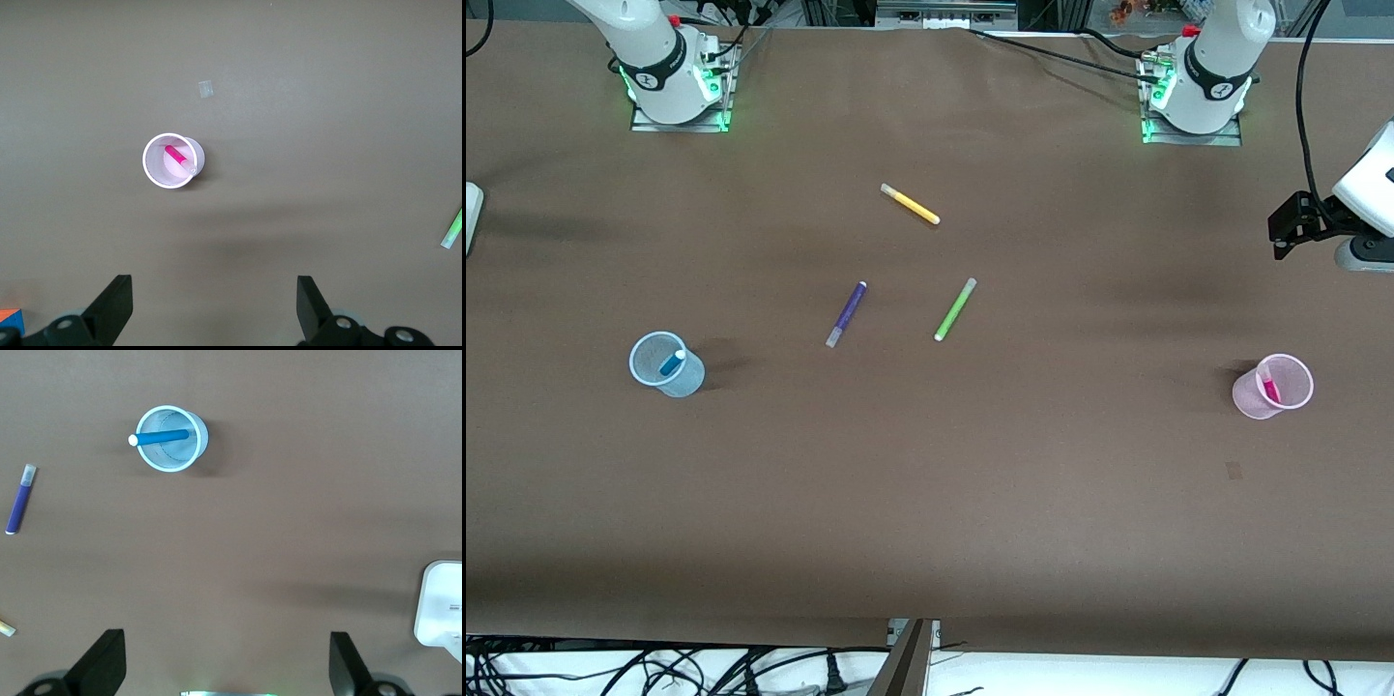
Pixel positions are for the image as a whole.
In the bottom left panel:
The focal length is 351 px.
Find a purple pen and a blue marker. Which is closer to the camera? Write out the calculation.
Purple pen: pixel (21, 499), depth ≈ 59.1 cm
Blue marker: pixel (162, 436), depth ≈ 49.3 cm
Compare the depths: 49.3 < 59.1
Answer: blue marker
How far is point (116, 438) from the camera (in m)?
0.58
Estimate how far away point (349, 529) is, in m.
0.61
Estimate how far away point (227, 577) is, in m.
0.64
